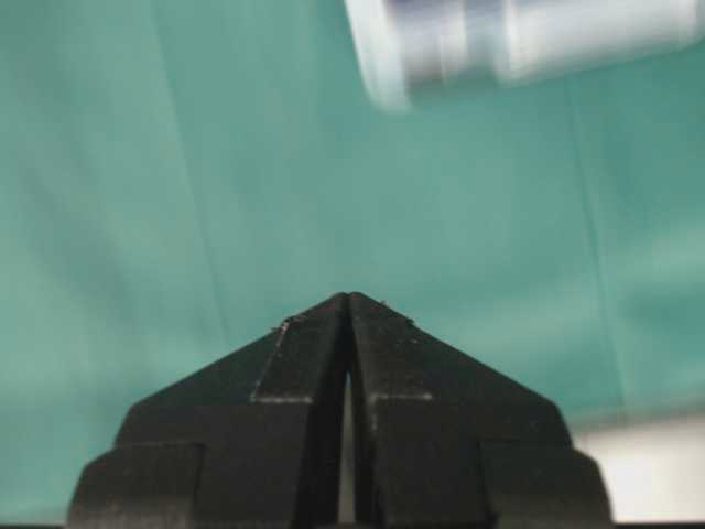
Query: Guess how far point column 69, row 149 is from the lens. No need to be exact.
Result: roughly 44cm
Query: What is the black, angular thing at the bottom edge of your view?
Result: Your gripper's fingers
Query: Which is nearer to the camera, would you say: the spot at pixel column 529, row 45 or point column 375, row 364?
Result: point column 375, row 364
Query: Tell me if point column 602, row 114 is nearer to the camera than 100cm. Write 1 for yes and 0 for no.
Result: 1
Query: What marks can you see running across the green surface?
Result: Faint, straight crease-like lines run across it.
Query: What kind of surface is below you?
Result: A smooth green cloth or mat
